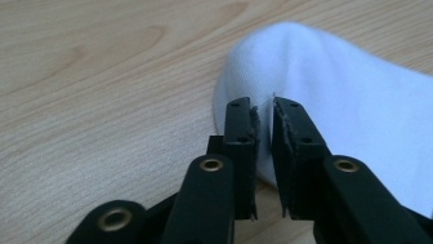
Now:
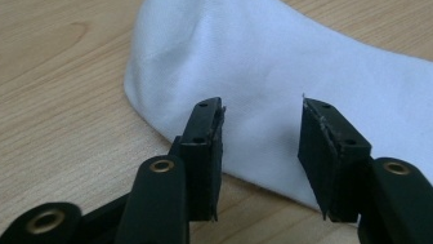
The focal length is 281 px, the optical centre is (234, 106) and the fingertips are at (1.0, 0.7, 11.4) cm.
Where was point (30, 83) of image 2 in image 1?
[115, 77]
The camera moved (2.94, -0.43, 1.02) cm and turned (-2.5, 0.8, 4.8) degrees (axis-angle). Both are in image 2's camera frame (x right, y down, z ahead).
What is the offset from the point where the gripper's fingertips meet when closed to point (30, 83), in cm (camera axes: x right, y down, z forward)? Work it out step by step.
In image 1: (115, 77)
Lens distortion: small
Corrected for the turn = (115, 77) rotated by (2.5, -0.8, -4.8) degrees = (107, 75)
Disparity in x = 107 - 30 = 77 px
Pixels from centre = 107 - 234 = -127 px
Depth = (focal length * move right - pixels from centre * move ahead) / disparity = (281 * 2.94 - (-127) * 1.02) / 77 = (826.14 - (-129.54)) / 77 = 955.68 / 77 = 12.4 cm
Right of the camera = (x - centre x) * depth / focal length = (30 - 234) * 12.4 / 281 = -9.0 cm
Down from the camera = (y - centre y) * depth / focal length = (83 - 106) * 12.4 / 281 = -1.0 cm
From the fingertips = (right, down, depth) - fingertips = (-9.0, -1.0, 12.4) - (1.0, 0.7, 11.4) = (-10.0, -1.7, 1.0) cm
Would the fingertips close on that exact spot? no
